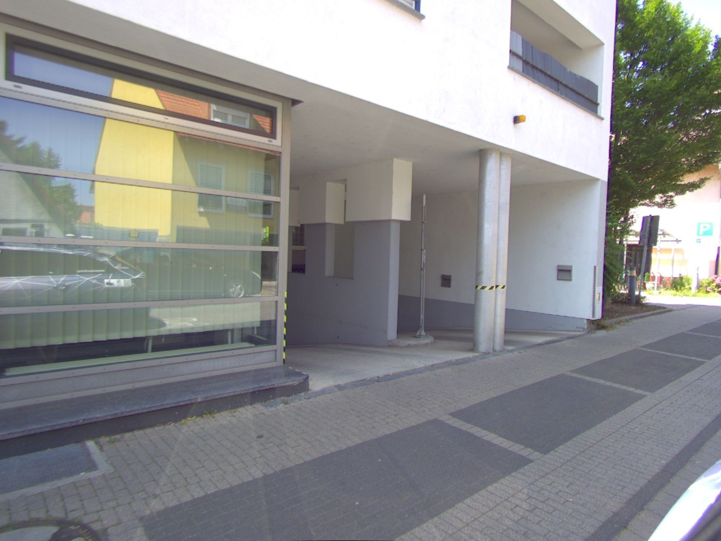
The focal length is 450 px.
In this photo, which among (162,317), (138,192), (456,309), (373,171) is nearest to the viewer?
(138,192)

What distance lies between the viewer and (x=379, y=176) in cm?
797

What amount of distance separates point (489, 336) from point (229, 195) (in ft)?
14.3

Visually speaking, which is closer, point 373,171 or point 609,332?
point 373,171

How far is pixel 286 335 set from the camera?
1048cm

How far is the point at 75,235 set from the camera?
3729 mm

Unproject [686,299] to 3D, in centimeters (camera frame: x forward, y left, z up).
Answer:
(1646, -1170, -100)

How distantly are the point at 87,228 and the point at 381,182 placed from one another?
5.09 m

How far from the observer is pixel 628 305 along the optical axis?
44.0 ft

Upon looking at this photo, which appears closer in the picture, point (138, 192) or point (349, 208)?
point (138, 192)

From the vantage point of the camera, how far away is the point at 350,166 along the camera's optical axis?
8.55m

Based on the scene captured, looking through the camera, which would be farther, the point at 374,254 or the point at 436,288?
the point at 436,288

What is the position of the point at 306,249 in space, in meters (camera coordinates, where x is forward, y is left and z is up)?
(9.75, 1.18, 0.44)

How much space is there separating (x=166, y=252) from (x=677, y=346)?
26.7 feet

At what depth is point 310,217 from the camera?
9511 mm

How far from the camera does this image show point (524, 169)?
8.47m

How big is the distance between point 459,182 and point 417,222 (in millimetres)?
2590

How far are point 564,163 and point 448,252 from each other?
429 centimetres

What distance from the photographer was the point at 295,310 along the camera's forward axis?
1020 cm

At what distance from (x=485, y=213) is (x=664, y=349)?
374 centimetres

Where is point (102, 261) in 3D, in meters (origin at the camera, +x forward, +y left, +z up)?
(3.91, 2.30, 0.08)

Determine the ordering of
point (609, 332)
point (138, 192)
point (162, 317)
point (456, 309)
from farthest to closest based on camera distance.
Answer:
point (456, 309) > point (609, 332) > point (162, 317) > point (138, 192)

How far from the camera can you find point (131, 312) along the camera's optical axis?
13.5ft
